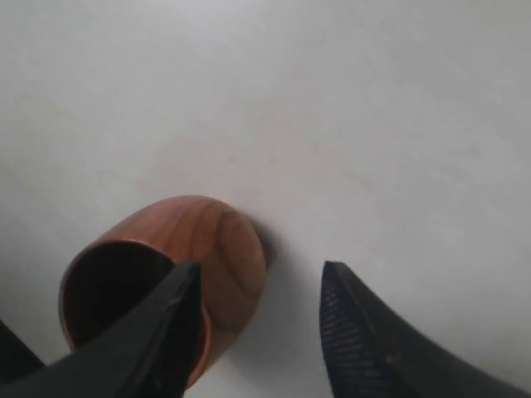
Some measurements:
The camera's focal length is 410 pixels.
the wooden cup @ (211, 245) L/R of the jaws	Left.
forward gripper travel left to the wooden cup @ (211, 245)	41 mm.
